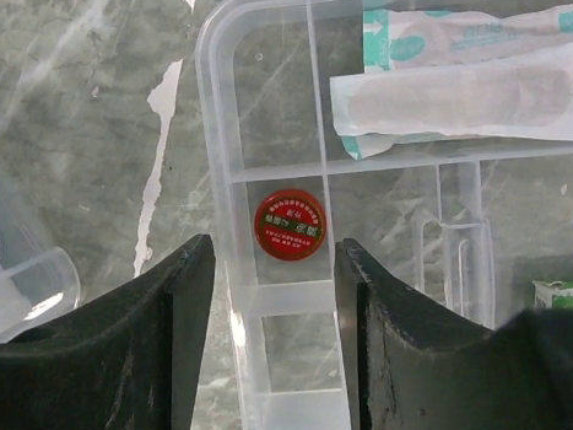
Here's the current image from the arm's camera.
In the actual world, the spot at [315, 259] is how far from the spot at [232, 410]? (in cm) My estimate is 7.3 cm.
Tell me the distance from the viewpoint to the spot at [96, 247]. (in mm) I'd estimate 190 mm.
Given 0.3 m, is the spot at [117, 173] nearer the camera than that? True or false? true
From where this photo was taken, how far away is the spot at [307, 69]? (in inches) That's 6.7 in.
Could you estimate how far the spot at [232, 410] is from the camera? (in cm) Close to 20.1 cm.
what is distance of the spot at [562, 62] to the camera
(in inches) About 5.8 in from the camera.
